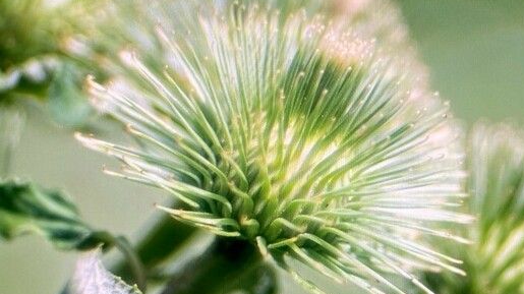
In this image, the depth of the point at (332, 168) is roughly 6 inches.
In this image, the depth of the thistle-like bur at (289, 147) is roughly 6 inches.
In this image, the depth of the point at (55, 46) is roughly 8 inches.
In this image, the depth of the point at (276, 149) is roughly 6 inches.
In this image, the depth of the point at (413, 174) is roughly 7 inches.
